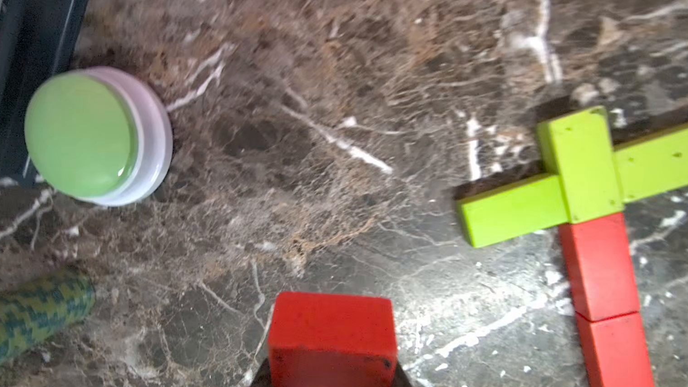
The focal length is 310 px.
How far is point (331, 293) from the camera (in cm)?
21.9
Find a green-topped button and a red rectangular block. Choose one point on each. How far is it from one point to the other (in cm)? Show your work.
Green-topped button: at (81, 136), depth ≈ 18.6 cm
Red rectangular block: at (596, 240), depth ≈ 18.4 cm
Difference in the image plane ≈ 31.9 cm
Depth difference = 18.6 − 18.4 = 0.2 cm
Distance = √(difference in the image plane² + depth difference²) = √(31.9² + 0.2²) = 31.9 cm
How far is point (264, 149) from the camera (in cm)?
21.0
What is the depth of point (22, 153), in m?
0.216
